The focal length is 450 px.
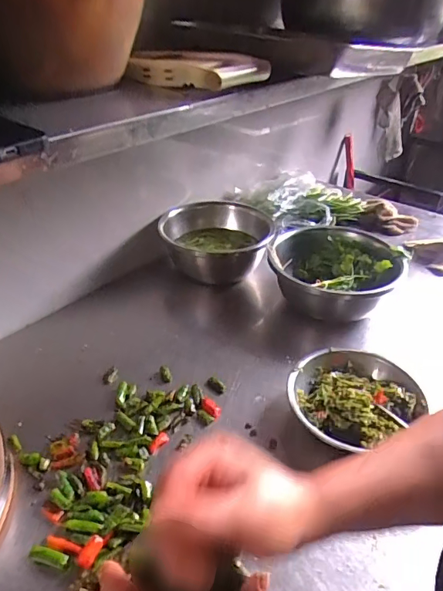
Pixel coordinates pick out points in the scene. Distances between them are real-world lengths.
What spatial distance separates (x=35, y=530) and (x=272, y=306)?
64.4 cm

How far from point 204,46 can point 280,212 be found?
1.686 ft

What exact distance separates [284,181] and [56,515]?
892 mm

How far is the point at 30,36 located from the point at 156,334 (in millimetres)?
475

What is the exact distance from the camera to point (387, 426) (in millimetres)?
580

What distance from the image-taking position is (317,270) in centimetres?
95.2

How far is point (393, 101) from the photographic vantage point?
136.8 cm

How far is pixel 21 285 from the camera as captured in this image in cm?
77.2

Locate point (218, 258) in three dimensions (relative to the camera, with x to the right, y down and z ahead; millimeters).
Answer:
(-6, -67, 828)

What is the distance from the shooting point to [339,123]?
1860mm

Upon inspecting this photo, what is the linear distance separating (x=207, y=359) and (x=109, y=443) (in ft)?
0.740

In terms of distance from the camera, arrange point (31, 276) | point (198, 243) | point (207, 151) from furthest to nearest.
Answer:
point (207, 151) → point (198, 243) → point (31, 276)

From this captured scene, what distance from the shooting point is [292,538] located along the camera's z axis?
270mm

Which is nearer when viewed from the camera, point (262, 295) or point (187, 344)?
point (187, 344)

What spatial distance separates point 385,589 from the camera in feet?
1.509

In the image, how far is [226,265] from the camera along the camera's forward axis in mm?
849

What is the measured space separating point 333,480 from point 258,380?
15.60 inches

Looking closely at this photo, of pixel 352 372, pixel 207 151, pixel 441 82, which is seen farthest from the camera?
pixel 441 82

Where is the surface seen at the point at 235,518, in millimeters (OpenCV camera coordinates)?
(8, 128, 260)

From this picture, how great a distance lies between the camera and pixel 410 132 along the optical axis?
1.855 meters

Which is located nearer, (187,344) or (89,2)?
(89,2)

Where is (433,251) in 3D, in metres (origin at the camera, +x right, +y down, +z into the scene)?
(0.480, -0.099, 1.021)

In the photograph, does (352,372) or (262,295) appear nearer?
(352,372)
